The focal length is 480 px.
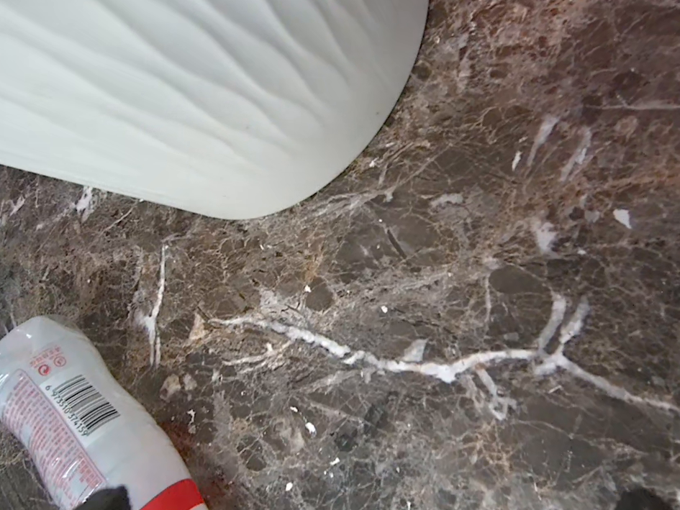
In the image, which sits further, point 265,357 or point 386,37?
point 265,357

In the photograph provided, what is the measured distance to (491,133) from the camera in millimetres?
222

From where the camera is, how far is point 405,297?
231mm

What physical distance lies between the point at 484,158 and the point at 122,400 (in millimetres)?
220

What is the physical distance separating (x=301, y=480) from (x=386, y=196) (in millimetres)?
137

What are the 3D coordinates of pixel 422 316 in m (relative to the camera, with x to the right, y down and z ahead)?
(0.039, 0.027, 0.225)

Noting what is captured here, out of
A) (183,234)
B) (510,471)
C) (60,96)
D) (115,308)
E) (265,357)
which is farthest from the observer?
(115,308)

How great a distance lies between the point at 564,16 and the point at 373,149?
0.107 m

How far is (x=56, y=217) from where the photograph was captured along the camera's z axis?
1.262 feet

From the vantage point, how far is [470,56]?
0.232 m

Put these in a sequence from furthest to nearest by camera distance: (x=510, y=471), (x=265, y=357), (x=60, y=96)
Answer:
(x=265, y=357) > (x=510, y=471) > (x=60, y=96)

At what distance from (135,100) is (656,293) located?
198mm

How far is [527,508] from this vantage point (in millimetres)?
191

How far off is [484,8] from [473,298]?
13.5 cm

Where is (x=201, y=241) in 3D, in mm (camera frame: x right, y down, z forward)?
(-84, -8, 304)

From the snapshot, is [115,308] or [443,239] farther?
[115,308]

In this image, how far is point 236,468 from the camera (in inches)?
10.37

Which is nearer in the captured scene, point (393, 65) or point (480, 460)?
point (480, 460)

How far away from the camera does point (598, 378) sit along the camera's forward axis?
0.185 meters

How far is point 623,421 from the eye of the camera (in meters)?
0.178

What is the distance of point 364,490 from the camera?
0.226 m

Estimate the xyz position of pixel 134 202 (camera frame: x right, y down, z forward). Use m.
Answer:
(-0.140, -0.034, 0.342)

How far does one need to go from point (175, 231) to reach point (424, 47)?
0.186 metres
